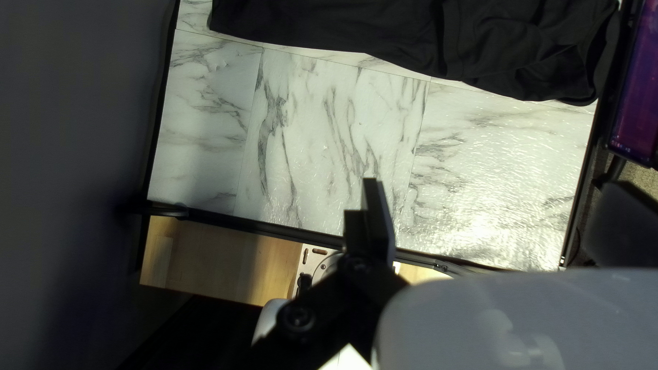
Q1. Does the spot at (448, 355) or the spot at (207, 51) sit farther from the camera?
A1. The spot at (207, 51)

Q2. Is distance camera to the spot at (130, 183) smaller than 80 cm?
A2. Yep

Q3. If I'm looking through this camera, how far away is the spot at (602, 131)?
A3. Approximately 67.2 cm

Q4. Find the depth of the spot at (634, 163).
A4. Approximately 65.3 cm

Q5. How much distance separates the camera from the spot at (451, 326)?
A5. Approximately 6.7 cm

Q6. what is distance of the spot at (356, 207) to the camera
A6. Approximately 68.3 cm

